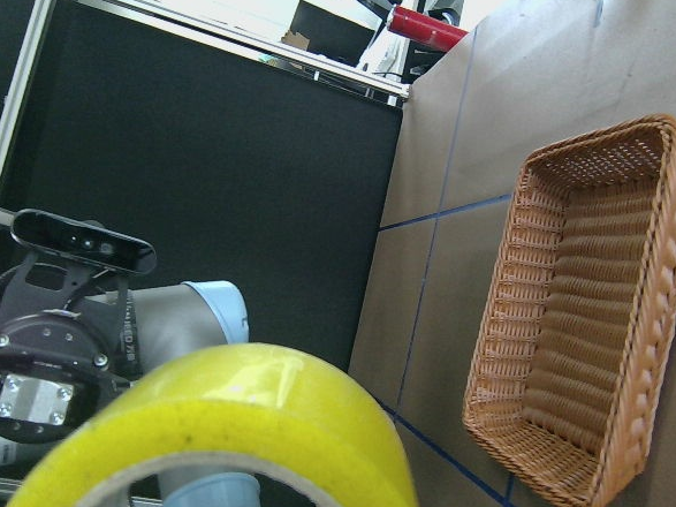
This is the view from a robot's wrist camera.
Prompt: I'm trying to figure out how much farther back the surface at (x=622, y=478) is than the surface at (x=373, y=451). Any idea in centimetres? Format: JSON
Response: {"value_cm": 31.3}

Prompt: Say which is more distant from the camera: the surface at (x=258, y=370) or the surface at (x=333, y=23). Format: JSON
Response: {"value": "surface at (x=333, y=23)"}

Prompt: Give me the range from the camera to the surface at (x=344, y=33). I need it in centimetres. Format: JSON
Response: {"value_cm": 214.7}

